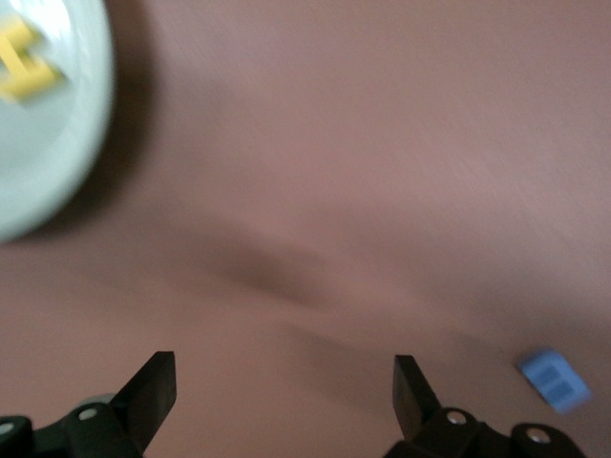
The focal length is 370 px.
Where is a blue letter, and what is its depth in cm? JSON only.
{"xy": [556, 380], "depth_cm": 22.3}
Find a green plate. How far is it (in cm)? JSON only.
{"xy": [57, 182], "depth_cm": 18.5}
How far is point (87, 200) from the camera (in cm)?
21.4
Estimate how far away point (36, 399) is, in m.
0.25
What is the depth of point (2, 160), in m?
0.20
